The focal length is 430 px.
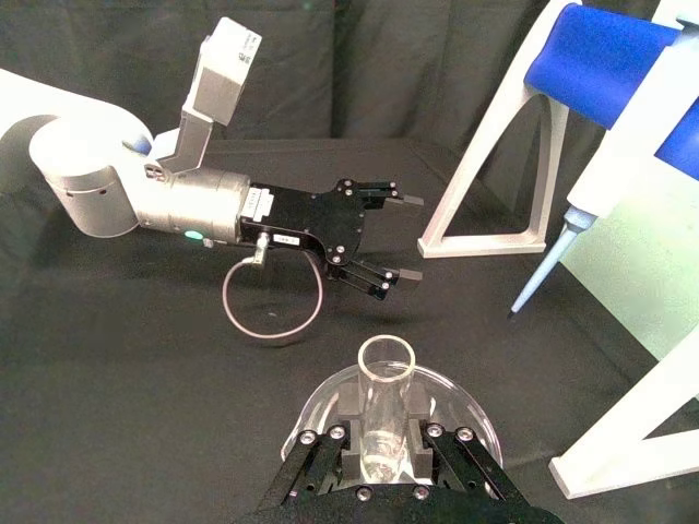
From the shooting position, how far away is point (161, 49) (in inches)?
24.61

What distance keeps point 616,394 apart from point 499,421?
123mm

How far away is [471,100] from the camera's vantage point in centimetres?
75.9

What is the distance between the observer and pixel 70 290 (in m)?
0.417

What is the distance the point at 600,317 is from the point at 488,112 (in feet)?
0.830

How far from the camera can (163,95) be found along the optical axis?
2.195ft

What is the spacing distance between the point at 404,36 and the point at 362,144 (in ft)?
0.604

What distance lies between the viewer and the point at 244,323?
40.6 centimetres

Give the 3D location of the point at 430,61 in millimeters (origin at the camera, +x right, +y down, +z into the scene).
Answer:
(136, -334, 709)

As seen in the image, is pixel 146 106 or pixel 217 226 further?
pixel 146 106

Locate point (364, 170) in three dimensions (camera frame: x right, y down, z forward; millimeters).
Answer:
(25, -147, 687)

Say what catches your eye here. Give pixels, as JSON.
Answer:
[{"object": "test tube", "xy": [384, 377]}, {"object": "beaker", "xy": [326, 399]}]

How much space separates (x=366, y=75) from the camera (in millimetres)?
713

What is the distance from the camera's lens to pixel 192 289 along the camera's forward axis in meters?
0.436

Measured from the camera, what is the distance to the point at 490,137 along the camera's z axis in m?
0.430

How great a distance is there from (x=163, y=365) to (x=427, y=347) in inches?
9.31

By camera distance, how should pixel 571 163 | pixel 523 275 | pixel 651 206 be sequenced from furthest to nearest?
pixel 571 163
pixel 651 206
pixel 523 275
